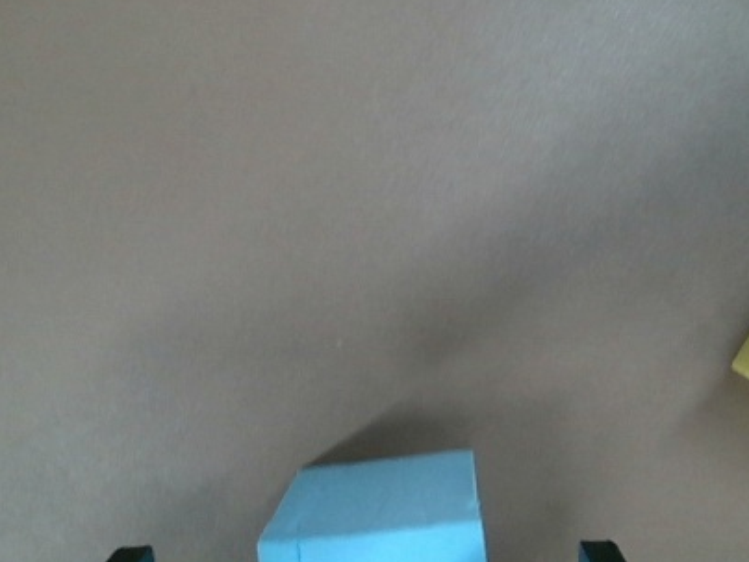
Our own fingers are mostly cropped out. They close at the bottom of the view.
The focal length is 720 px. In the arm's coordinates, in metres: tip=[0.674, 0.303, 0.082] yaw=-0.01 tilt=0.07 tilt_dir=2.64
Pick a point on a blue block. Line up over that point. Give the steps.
Blue block: at (371, 546)
Where the gripper would land: (397, 447)
Gap right in the picture ~ -0.003 m
Gap up in the picture ~ -0.013 m
Picture right, in the arm's axes = (cos(yaw), sin(yaw)) = (cos(-0.01), sin(-0.01)) = (1.000, -0.010)
Picture up, in the arm's axes = (-sin(yaw), cos(yaw)) = (0.010, 1.000)
Move = gap right * picture right + gap up * picture up = -0.003 * (1.000, -0.010) + (-0.013) * (0.010, 1.000) = (-0.003, -0.013) m
Goal = tip + move = (0.674, 0.303) + (-0.003, -0.013) = (0.671, 0.290) m
Distance to move = sqrt((-0.003)**2 + (-0.013)**2) = 0.013 m
Lined up already (within 0.02 m)? 0.013 < 0.02, so yes
